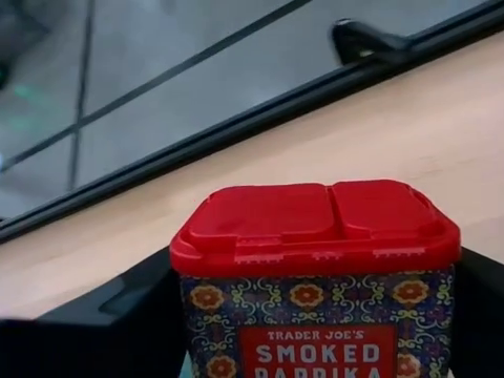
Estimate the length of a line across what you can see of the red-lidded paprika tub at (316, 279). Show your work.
Actual size ~ 5.6 cm
Opposite edges: (180, 278), (454, 278)
Apparent size = 454 - 180 = 274 px
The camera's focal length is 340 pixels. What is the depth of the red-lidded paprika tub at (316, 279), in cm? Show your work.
Distance = focal length * actual size / apparent size = 340 * 5.6 / 274 = 6.9 cm
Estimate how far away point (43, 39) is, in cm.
280.5
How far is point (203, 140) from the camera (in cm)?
37.6
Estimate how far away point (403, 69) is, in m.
0.309
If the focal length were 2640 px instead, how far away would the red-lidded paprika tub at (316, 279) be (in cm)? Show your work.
Distance = focal length * actual size / apparent size = 2640 * 5.6 / 274 = 54.0 cm
